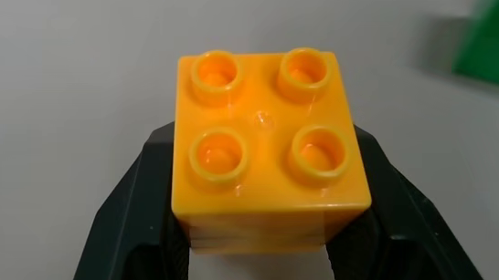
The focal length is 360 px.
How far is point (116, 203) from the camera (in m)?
0.066
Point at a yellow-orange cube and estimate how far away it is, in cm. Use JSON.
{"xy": [269, 177], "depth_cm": 6.4}
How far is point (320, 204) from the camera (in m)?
0.062
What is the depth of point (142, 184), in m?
0.068
